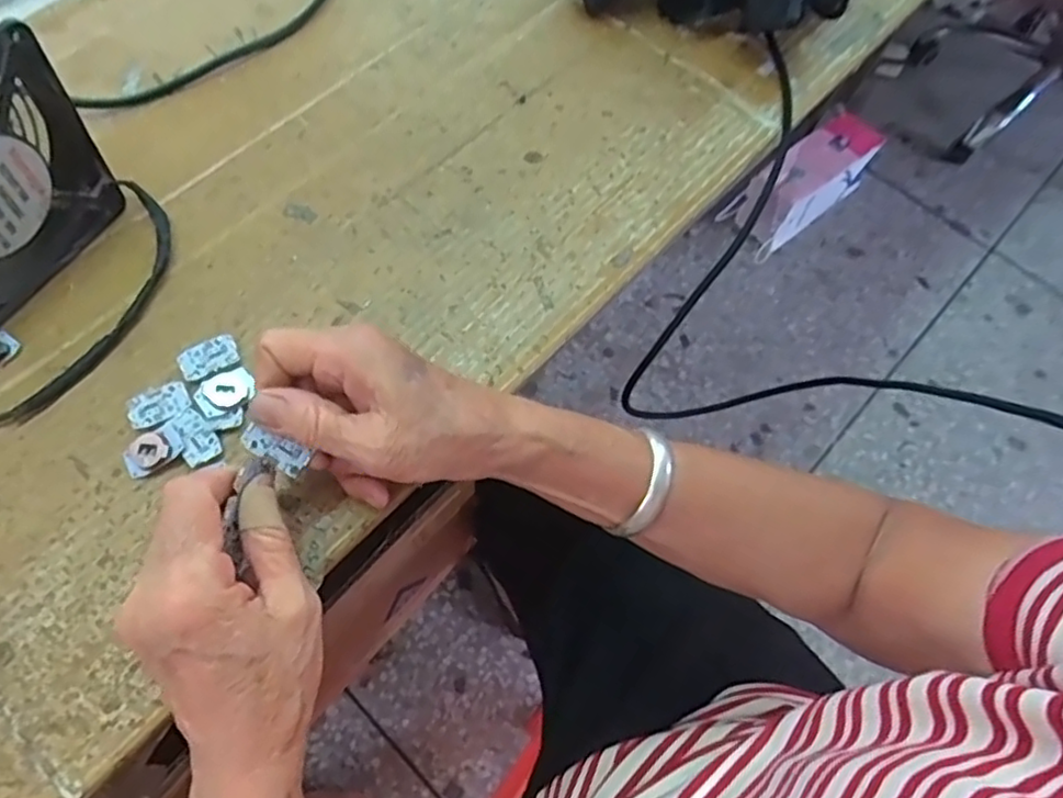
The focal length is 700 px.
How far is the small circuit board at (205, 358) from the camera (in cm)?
36.2
